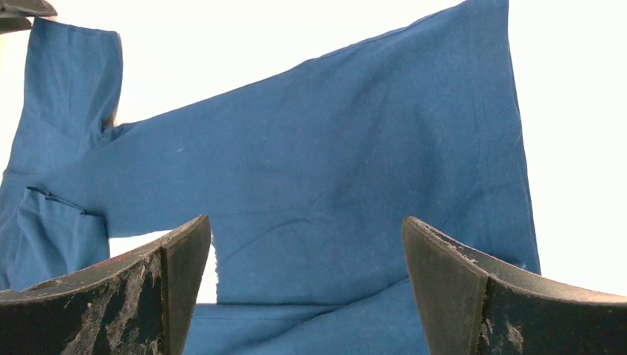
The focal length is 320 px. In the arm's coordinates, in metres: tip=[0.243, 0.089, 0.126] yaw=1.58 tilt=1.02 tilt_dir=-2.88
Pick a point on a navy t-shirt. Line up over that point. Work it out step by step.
Navy t-shirt: at (371, 138)
Spot straight below the gripper: (360, 219)
Gap right in the image ≈ 0.009 m
Gap up in the image ≈ 0.064 m
Image right, in the arm's axes = (cos(yaw), sin(yaw)) = (cos(1.58), sin(1.58)) = (-0.009, 1.000)
Image up, in the arm's axes = (-sin(yaw), cos(yaw)) = (-1.000, -0.009)
Move = gap right * image right + gap up * image up = 0.009 * (-0.009, 1.000) + 0.064 * (-1.000, -0.009) = (-0.064, 0.008) m
New position = tip + move = (0.243, 0.089) + (-0.064, 0.008) = (0.179, 0.097) m
Length of the move = sqrt((-0.064)^2 + 0.008^2) = 0.064 m
Lined up already (within 0.02 m)? 0.064 >= 0.02, so no
